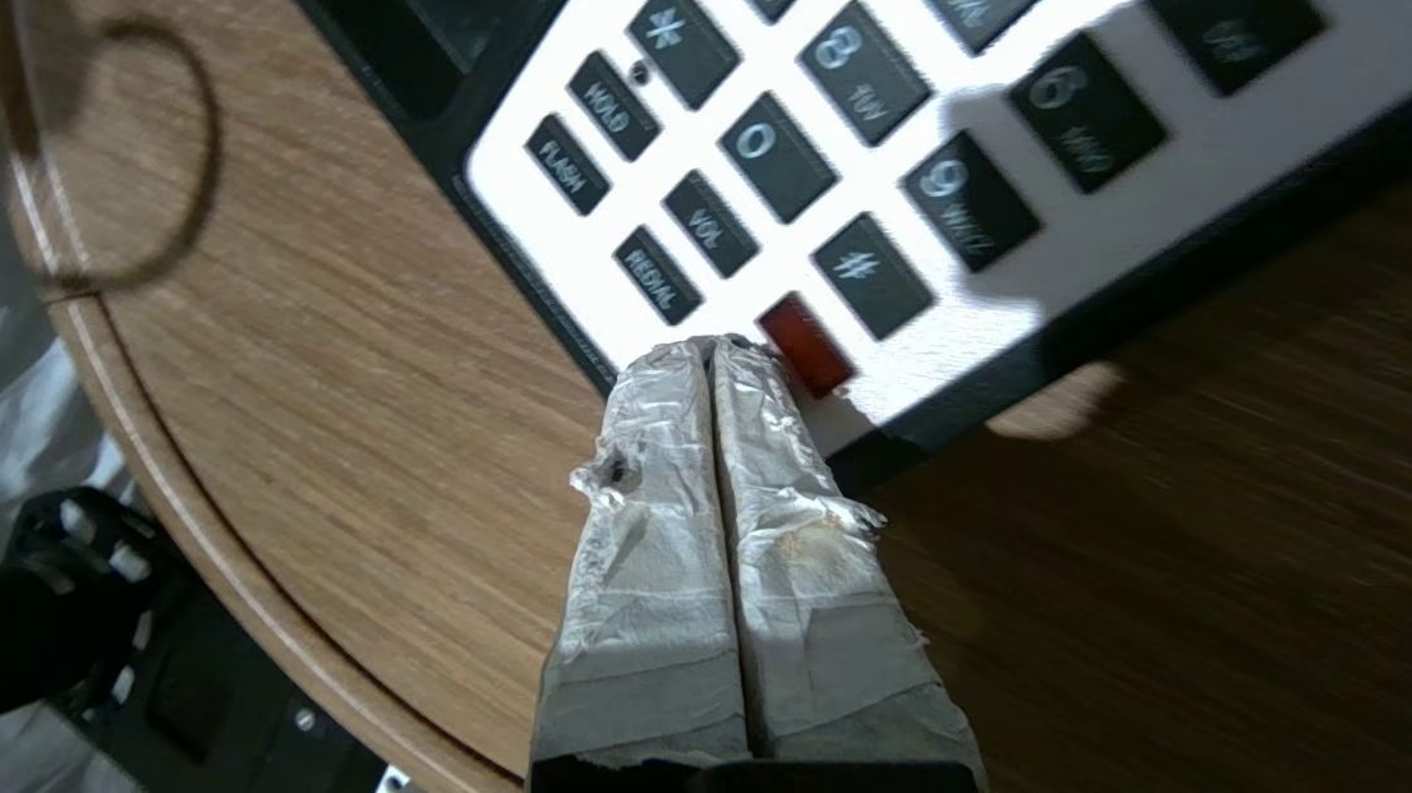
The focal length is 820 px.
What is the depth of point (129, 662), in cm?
52.7
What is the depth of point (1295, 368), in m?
0.117
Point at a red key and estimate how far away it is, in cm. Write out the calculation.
Position in the image: (808, 346)
Edges: (775, 306), (834, 388)
Apparent span = √((834 - 775)² + (388 - 306)²) = 101 px
True span ≈ 1.5 cm
Depth = focal length × true span / apparent span = 820 × 1.5 / 101 = 12.2 cm
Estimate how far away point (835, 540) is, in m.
0.094
